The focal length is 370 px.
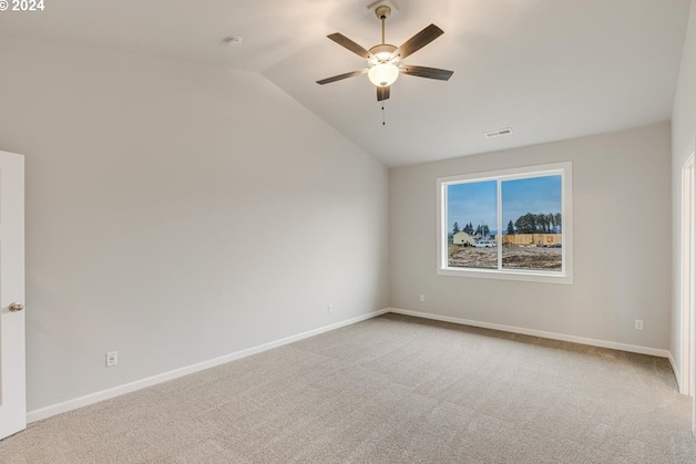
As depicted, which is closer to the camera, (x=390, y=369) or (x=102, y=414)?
(x=102, y=414)

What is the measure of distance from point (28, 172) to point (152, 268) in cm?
122

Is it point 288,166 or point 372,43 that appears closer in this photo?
point 372,43

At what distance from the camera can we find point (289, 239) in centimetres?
482

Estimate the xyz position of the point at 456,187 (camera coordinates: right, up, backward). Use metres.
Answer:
(1.76, 0.72, -6.00)

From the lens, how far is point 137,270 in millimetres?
3440

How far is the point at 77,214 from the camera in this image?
308 centimetres

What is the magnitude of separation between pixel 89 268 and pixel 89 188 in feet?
2.23

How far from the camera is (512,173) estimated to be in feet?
17.2

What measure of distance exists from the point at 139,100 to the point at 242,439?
3077mm

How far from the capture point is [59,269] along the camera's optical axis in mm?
2989

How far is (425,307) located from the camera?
6164 millimetres

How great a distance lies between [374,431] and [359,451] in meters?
0.26

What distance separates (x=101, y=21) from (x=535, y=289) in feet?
18.1

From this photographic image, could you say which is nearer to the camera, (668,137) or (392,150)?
(668,137)

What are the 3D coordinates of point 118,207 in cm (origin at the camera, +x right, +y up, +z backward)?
(-206, 22, -331)

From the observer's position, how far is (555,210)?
16.4ft

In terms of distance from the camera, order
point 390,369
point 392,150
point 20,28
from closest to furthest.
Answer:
point 20,28 < point 390,369 < point 392,150

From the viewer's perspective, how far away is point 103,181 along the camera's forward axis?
3.24m

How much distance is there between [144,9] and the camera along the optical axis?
2.73 meters

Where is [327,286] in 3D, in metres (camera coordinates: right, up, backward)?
(-0.30, -0.79, -5.35)

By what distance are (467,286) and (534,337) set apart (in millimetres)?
1144

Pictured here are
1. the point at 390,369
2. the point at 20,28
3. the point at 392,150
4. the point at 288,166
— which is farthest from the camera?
the point at 392,150
